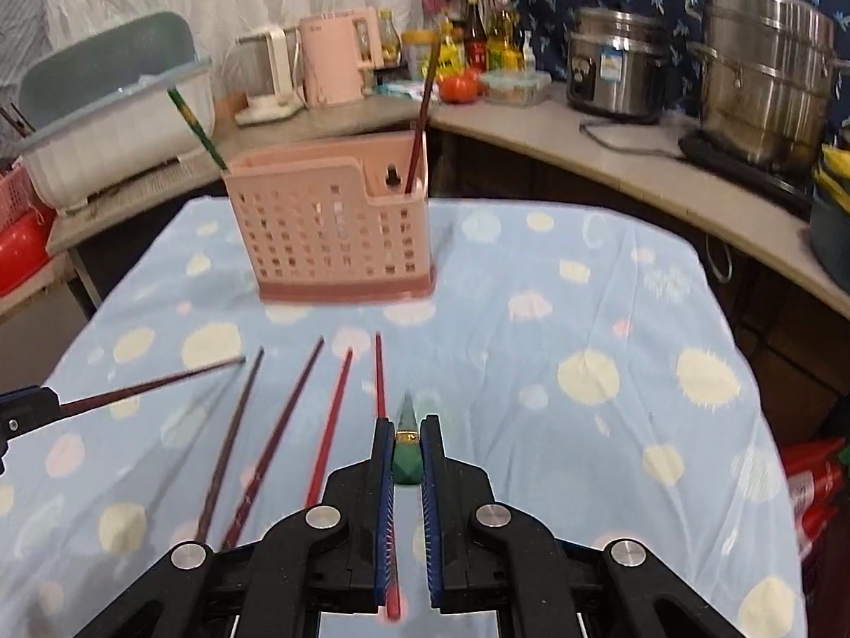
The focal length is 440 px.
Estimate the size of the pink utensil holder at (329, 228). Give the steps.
Physical size ≈ 16.1 cm
Edge pixels: (323, 140), (338, 302)
Size in pixels = √((338 - 323)² + (302 - 140)²) = 163 px
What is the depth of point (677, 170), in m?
0.61
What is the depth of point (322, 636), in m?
0.20
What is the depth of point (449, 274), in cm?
44.3
